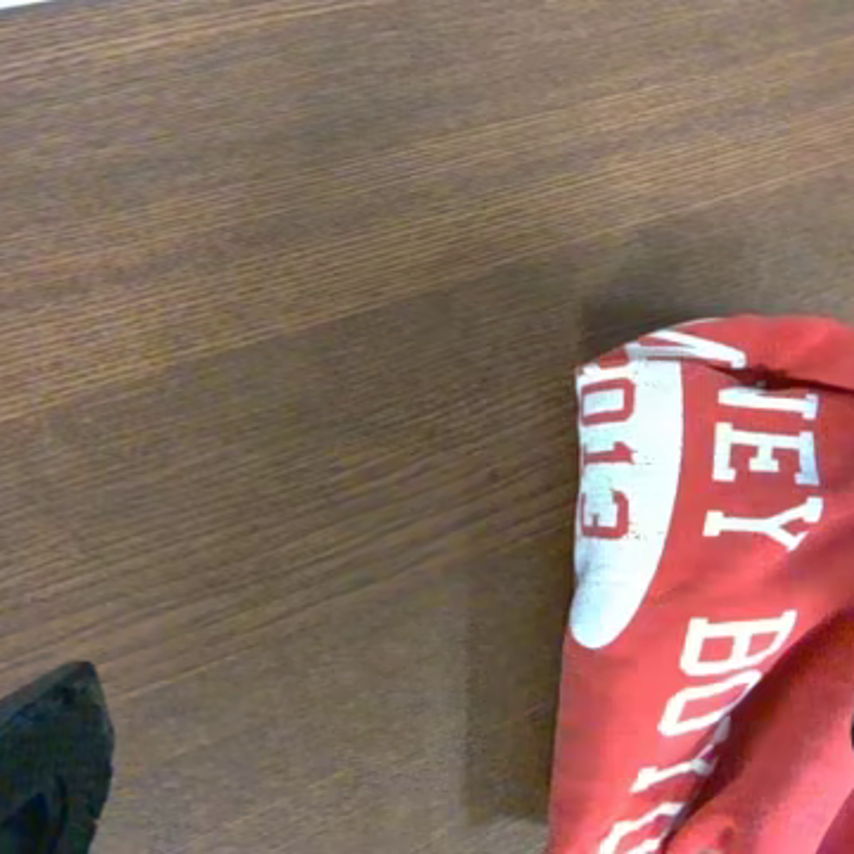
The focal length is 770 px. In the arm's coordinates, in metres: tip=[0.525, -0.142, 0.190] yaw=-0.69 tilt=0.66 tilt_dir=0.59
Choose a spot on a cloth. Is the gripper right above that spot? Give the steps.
Cloth: pixel (805, 447)
Where the gripper would land: (368, 607)
Error right in the picture ≈ 0.143 m
Error up in the picture ≈ 0.057 m
Picture right, in the arm's axes = (cos(yaw), sin(yaw)) = (cos(-0.69), sin(-0.69)) = (0.771, -0.637)
Picture up, in the arm's axes = (-sin(yaw), cos(yaw)) = (0.637, 0.771)
Move = error right · picture right + error up · picture up = 0.143 · (0.771, -0.637) + 0.057 · (0.637, 0.771) = (0.147, -0.047) m
Target = tip + move = (0.525, -0.142) + (0.147, -0.047) = (0.672, -0.189) m
Length of the move = √(0.147² + (-0.047)²) = 0.154 m
Lined up (within 0.02 m)? 0.154 ≥ 0.02, so no
